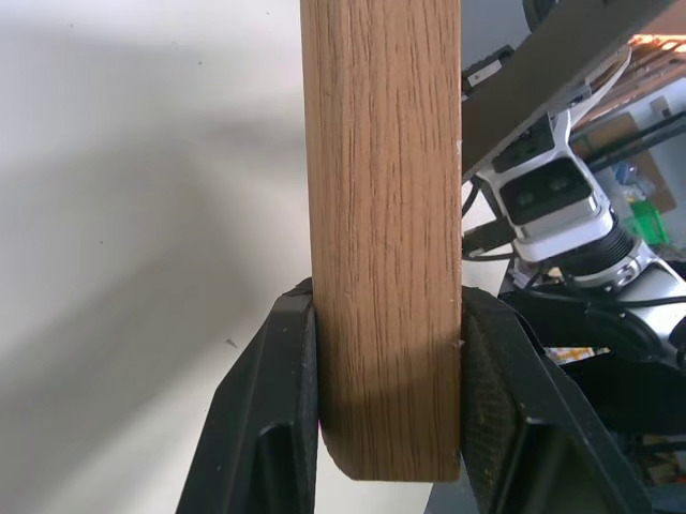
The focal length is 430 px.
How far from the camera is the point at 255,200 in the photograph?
25.8cm

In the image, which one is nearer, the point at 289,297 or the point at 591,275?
the point at 289,297

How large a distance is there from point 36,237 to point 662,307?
0.382m

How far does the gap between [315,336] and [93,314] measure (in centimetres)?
12.4

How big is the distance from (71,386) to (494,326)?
0.151 m

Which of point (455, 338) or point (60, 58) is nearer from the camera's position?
point (455, 338)

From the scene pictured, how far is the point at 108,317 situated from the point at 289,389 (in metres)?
0.138

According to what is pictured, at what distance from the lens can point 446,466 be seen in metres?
0.080

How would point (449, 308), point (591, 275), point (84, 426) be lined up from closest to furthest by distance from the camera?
point (449, 308) → point (84, 426) → point (591, 275)

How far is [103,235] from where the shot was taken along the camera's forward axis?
0.181 meters

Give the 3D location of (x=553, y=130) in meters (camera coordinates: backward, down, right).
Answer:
(-0.216, -0.067, 0.108)

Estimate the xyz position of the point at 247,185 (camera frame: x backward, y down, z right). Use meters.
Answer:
(-0.257, -0.045, -0.058)

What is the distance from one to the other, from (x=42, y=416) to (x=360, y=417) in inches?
4.91

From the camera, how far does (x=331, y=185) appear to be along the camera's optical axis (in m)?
0.081

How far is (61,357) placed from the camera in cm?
15.3

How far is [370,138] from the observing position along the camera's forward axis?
0.259 ft

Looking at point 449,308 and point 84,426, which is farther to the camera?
point 84,426

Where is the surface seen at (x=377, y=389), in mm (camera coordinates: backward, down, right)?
(-80, 25, 7)

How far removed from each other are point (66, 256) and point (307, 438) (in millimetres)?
149

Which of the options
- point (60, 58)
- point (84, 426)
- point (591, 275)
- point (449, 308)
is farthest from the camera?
point (591, 275)

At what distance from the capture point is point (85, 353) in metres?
0.159

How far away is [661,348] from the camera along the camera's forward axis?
12.21 inches

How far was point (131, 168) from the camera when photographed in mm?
203
